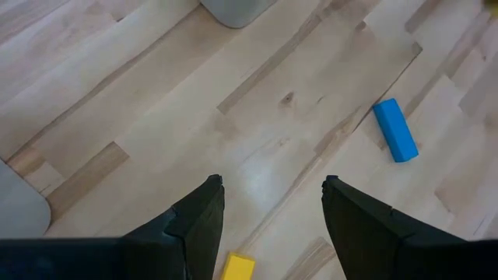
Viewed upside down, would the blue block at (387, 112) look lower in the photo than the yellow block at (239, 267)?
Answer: yes
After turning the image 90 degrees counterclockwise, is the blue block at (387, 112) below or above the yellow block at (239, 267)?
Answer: above
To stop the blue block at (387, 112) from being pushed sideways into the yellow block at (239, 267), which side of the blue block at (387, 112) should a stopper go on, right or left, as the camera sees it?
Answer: left
